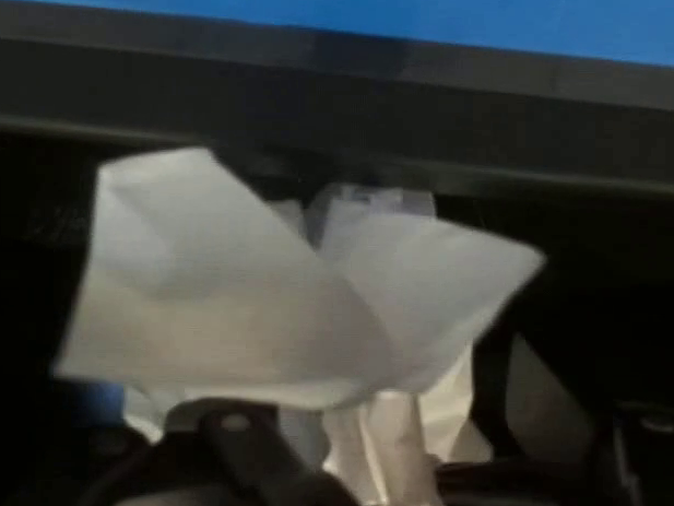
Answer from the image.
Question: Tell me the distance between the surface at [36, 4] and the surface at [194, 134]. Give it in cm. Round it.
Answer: approx 4cm

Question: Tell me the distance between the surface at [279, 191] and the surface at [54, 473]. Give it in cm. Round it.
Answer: approx 7cm

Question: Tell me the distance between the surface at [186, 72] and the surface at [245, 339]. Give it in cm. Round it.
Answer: approx 5cm

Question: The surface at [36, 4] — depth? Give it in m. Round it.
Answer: Looks like 0.15m.

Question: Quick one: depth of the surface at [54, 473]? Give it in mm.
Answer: Depth: 105mm.

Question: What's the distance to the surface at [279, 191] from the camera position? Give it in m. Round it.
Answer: It's 0.16m away.

